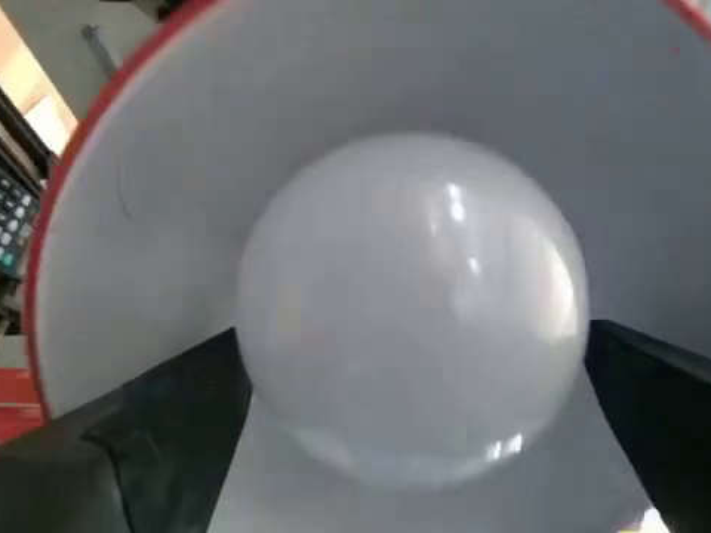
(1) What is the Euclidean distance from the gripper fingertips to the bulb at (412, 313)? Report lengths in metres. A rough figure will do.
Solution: The gap is 0.04 metres.
